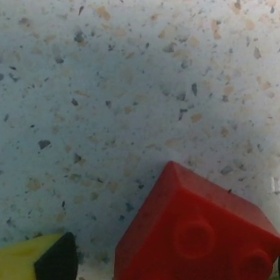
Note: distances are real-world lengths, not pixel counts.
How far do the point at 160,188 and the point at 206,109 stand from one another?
0.024m

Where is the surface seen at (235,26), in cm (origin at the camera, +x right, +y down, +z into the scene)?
(2.5, -2.9, 8.5)

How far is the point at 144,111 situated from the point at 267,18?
4.0cm

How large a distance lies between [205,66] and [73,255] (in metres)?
0.061

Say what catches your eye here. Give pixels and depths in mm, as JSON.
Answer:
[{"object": "red lego", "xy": [196, 260], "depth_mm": 80}]

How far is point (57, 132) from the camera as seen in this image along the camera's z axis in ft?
0.300

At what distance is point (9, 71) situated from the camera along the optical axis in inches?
3.43

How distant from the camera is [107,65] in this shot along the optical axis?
8.7 centimetres

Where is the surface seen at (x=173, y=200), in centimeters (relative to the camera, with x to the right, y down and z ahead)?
(0.8, 1.4, 7.7)

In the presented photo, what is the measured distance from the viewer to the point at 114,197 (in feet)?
0.317

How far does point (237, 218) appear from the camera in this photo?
0.078 m

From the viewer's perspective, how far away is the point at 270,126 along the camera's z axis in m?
0.092

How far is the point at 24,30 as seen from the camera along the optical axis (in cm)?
8.5

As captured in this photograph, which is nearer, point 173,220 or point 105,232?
point 173,220

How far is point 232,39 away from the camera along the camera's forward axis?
0.282 feet
